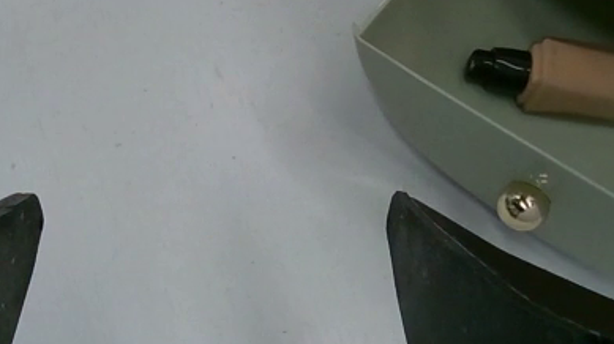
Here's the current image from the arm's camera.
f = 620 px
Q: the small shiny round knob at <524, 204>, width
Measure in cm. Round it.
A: Approximately 2 cm.
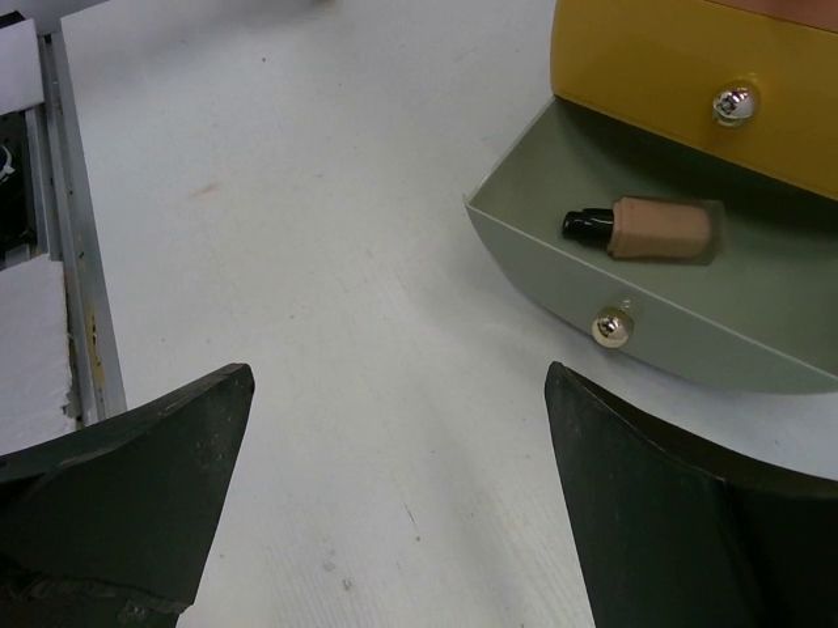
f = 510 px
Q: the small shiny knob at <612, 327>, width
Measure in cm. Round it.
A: Approximately 2 cm.
